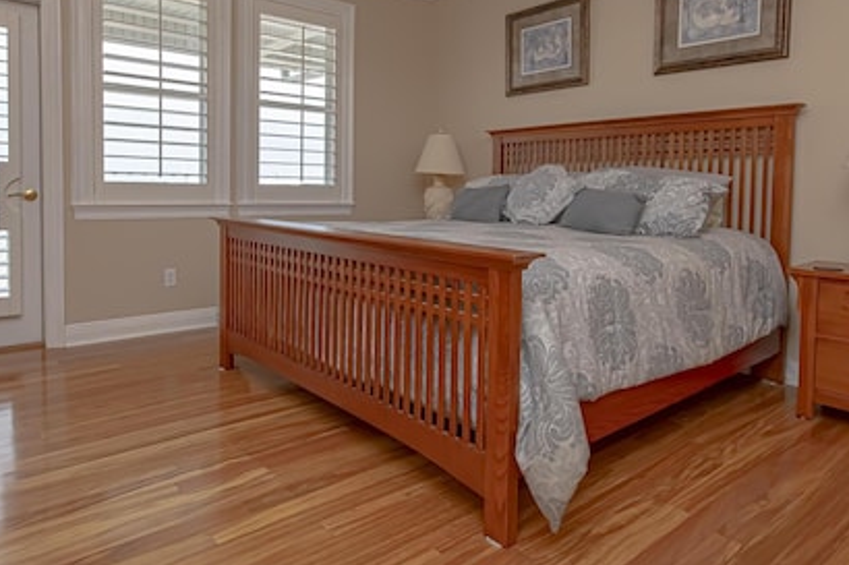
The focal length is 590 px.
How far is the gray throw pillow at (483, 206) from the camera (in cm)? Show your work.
Opposite edges: (451, 207), (506, 203)
Physical size ≈ 34.5 cm
Size in pixels = √((506 − 451)² + (207 − 203)²) = 55 px
Distance from the camera = focal length × physical size / size in pixels = 590 × 34.5 / 55 = 370.1 cm
